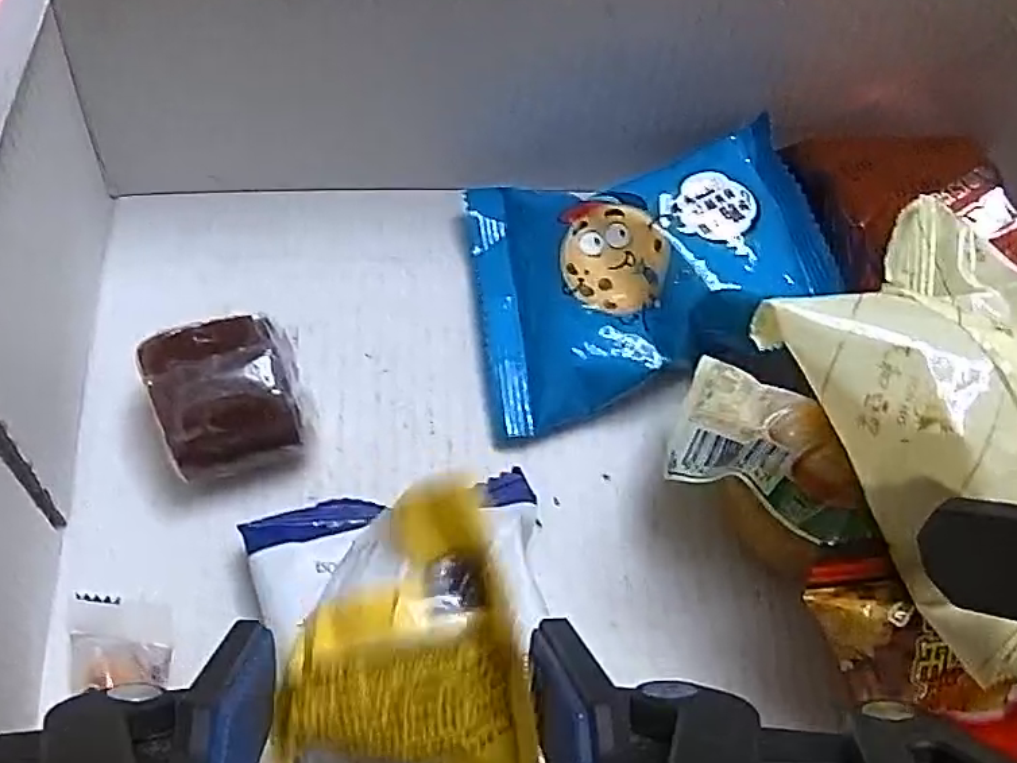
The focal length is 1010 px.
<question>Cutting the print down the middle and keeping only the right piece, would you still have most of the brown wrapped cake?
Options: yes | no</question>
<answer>no</answer>
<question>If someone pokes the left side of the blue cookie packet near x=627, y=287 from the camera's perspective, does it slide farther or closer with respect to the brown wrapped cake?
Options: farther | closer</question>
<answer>farther</answer>
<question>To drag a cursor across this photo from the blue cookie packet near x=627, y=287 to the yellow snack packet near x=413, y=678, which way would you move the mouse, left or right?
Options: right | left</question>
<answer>left</answer>
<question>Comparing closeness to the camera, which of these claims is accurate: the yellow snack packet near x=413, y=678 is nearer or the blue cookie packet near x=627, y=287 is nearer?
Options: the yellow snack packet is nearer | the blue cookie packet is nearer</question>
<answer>the yellow snack packet is nearer</answer>
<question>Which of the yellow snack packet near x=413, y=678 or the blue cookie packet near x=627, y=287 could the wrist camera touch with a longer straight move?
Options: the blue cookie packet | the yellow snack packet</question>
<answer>the blue cookie packet</answer>
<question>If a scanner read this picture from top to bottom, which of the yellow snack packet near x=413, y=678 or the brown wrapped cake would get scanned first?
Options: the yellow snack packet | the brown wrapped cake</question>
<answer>the brown wrapped cake</answer>
